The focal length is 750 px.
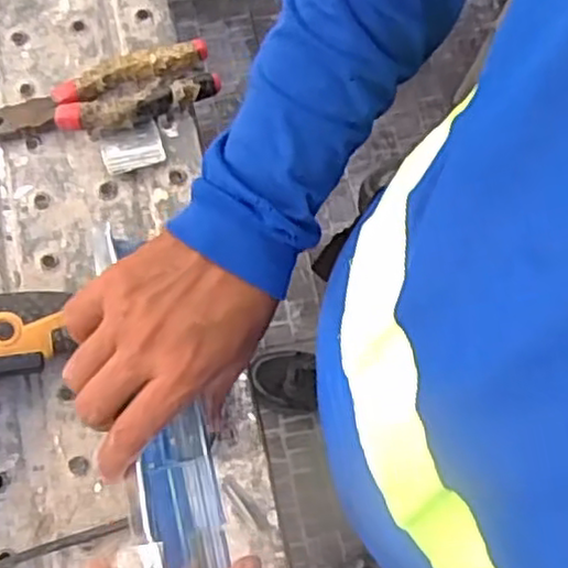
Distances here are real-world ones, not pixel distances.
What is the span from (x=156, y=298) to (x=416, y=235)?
14.3 centimetres

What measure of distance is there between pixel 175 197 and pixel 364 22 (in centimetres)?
23.7

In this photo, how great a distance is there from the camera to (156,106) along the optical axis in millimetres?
568

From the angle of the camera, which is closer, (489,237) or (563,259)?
(563,259)

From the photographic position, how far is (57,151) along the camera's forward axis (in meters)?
0.562

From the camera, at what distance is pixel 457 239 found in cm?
26.8

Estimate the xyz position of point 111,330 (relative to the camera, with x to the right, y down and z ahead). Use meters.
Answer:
(-0.088, 0.024, 0.376)

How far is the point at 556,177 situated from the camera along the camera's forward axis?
225 millimetres

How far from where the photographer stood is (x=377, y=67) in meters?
0.376

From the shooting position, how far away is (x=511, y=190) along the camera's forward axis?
0.241 metres

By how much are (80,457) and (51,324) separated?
0.092 metres

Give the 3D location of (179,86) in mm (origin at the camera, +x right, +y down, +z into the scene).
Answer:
(-79, -149, 564)

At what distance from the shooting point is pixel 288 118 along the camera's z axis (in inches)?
14.81

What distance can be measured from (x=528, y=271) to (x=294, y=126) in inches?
6.84

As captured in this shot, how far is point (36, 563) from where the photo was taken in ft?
1.532

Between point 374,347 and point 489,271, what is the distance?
0.241 ft

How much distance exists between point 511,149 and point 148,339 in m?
0.202

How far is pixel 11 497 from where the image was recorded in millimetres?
479

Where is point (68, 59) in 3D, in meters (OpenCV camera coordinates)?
(-0.172, -0.179, 0.593)
